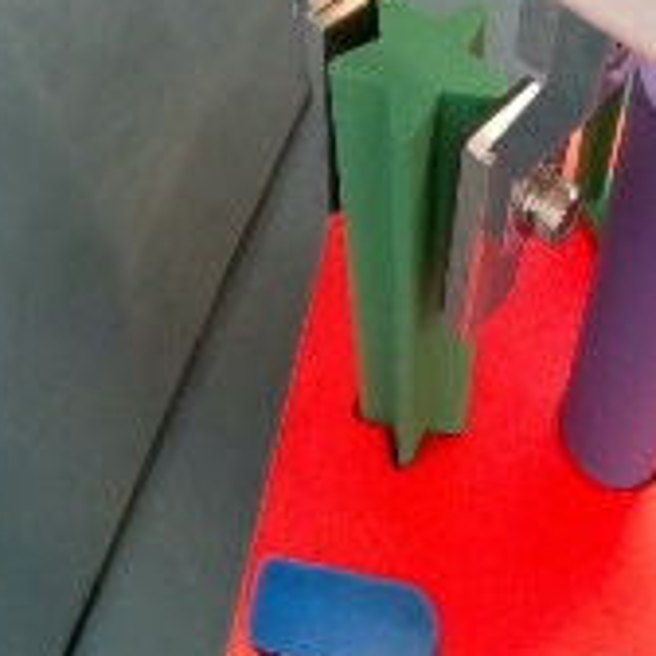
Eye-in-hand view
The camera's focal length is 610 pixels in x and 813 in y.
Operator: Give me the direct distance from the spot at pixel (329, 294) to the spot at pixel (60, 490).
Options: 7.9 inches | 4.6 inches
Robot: 4.6 inches
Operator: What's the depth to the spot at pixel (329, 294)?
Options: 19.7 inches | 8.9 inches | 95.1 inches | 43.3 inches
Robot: 8.9 inches
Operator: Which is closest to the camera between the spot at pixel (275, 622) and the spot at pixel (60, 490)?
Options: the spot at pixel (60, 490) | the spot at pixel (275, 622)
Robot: the spot at pixel (275, 622)
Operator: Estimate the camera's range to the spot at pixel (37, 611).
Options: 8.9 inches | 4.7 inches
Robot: 8.9 inches
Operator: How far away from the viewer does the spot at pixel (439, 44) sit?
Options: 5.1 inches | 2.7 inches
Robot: 5.1 inches
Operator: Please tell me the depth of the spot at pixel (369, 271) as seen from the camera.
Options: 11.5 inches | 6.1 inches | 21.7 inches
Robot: 6.1 inches
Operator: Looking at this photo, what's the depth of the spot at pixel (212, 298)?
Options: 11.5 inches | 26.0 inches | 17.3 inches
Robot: 11.5 inches
